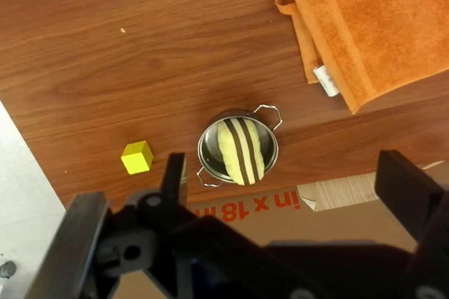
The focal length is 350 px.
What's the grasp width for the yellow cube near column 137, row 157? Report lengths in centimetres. 4 cm
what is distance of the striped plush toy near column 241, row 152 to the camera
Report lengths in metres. 0.41 m
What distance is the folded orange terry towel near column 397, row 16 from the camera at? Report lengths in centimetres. 36 cm
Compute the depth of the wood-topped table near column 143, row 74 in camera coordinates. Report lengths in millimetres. 425 mm
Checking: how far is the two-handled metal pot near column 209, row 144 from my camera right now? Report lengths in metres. 0.46 m
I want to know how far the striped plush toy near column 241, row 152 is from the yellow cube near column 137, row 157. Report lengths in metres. 0.14 m
